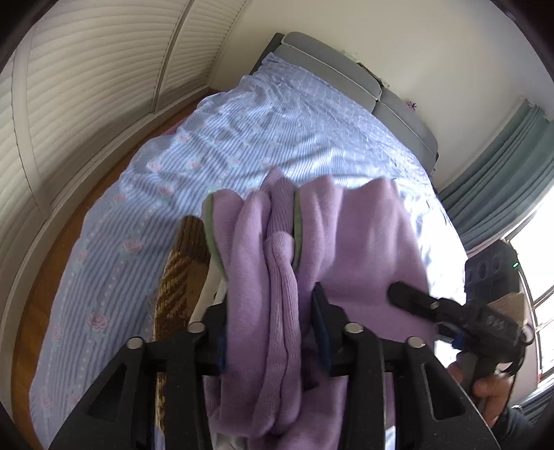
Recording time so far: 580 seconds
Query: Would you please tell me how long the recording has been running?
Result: The recording has been running for 580 seconds.
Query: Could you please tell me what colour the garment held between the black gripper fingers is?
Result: The garment is a light purple colour.
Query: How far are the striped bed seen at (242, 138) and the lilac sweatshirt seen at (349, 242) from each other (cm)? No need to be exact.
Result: 34 cm
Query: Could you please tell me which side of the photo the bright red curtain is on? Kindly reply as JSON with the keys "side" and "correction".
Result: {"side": "right", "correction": "The curtain is not bright red; it is a muted grey-green."}
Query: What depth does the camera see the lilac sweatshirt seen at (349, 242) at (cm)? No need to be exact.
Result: 13 cm
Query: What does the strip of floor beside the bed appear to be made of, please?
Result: Brown wood, it seems
